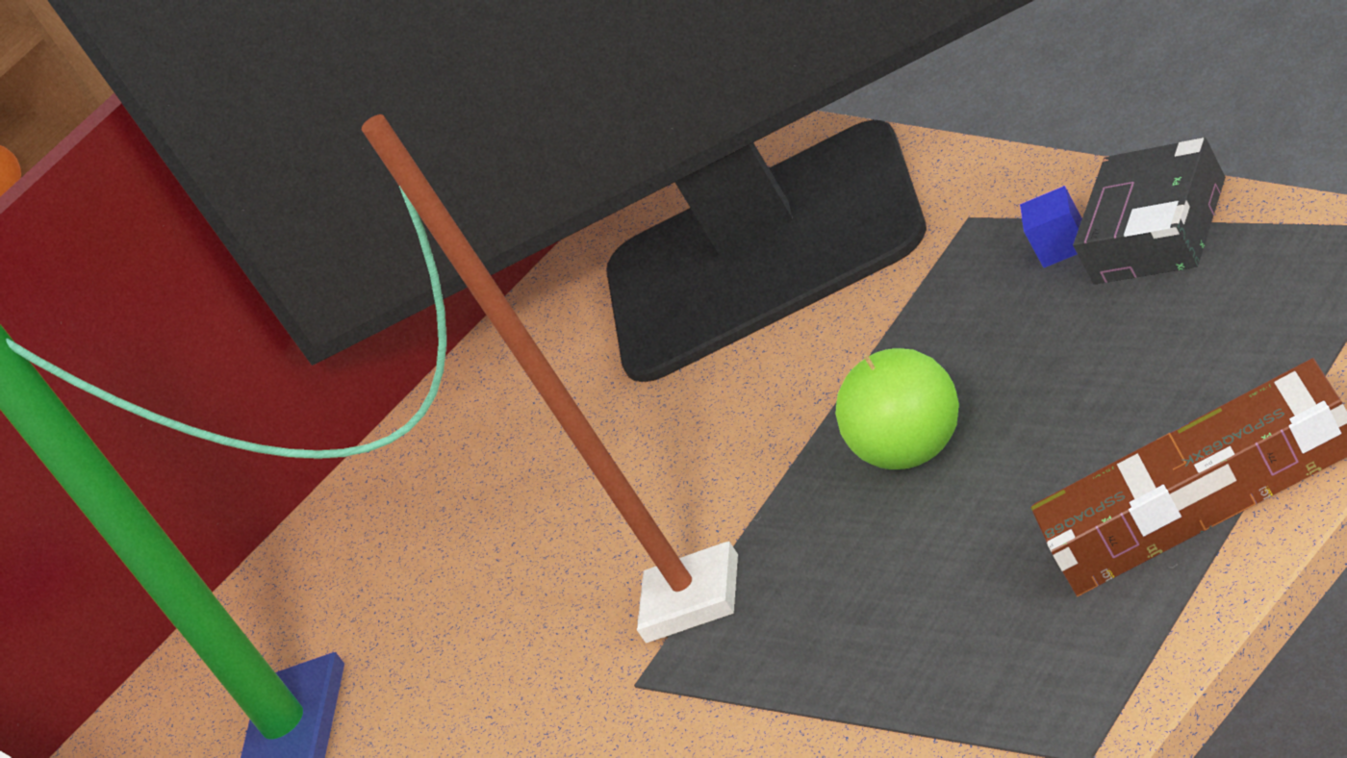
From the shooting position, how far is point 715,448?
1.95 m

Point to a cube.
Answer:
(1052,225)

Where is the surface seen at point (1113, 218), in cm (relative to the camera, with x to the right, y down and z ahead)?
(26.2, -9.5, 186.3)

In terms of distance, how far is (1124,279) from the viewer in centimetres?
187.0

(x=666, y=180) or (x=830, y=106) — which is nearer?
(x=666, y=180)

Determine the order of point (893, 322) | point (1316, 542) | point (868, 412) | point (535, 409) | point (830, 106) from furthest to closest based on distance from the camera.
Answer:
point (830, 106), point (535, 409), point (893, 322), point (868, 412), point (1316, 542)

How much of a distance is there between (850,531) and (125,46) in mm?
551

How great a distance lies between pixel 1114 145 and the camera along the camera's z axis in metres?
3.16

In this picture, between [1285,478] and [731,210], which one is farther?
[731,210]

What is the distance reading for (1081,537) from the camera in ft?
5.43

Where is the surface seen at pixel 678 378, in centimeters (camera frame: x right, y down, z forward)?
(0.3, 0.0, 202.7)

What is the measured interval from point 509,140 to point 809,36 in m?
0.20

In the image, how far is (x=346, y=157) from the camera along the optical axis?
2013mm

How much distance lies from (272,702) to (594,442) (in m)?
0.29

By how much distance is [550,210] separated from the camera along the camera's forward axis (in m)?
2.05

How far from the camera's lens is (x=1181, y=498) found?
1.65 metres

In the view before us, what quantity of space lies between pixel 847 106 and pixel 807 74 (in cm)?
146.7

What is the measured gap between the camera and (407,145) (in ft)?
6.60
